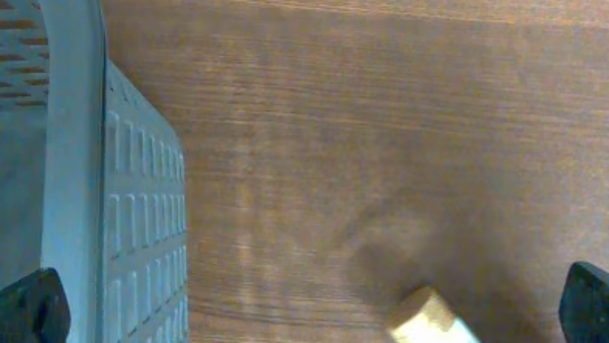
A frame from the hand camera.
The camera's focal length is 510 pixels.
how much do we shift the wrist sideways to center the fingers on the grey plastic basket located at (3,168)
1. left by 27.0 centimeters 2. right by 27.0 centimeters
1
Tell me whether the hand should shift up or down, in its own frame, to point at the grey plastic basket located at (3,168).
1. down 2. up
1
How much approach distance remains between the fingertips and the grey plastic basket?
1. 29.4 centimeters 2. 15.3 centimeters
1
